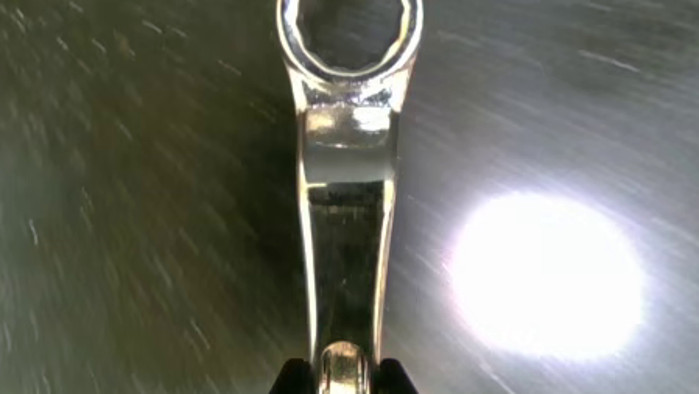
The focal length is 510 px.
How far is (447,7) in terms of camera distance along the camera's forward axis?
0.105 m

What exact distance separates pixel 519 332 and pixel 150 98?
0.321ft

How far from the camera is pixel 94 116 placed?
0.351 feet

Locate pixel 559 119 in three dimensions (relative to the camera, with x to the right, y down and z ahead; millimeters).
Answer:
(45, -17, 110)

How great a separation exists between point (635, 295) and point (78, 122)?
13.0 cm

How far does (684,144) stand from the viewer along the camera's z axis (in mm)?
110

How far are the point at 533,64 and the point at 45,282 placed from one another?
0.394 feet

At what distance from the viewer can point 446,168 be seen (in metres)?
0.111

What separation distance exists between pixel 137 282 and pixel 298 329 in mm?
39

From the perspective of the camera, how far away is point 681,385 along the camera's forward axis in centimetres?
12.0

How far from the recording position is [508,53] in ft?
0.351

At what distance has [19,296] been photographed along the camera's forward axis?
0.380 feet

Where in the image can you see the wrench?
(344, 159)

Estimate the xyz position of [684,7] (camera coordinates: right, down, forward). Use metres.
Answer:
(0.068, -0.039, 0.105)

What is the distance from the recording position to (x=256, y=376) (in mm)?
118
